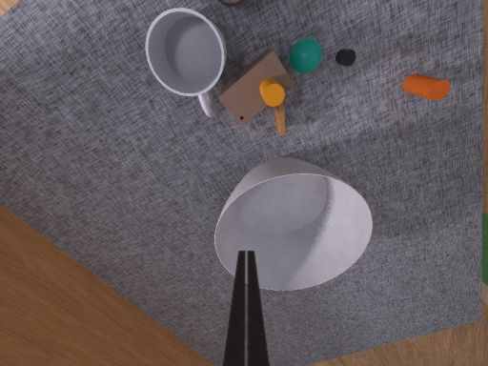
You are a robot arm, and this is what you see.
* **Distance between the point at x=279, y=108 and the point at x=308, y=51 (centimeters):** 8
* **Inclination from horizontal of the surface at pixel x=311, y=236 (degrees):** 71
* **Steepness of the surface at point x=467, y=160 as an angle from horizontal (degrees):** 0
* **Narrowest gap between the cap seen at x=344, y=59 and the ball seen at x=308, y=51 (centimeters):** 3
